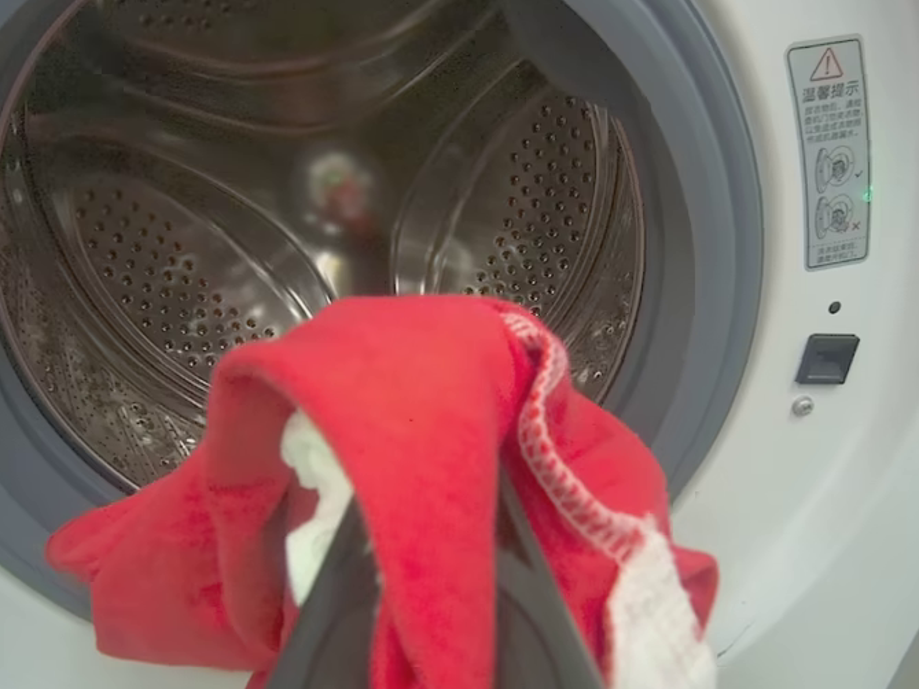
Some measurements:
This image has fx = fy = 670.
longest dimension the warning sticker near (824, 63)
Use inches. 3.1 in
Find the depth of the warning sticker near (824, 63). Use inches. 8.5 in
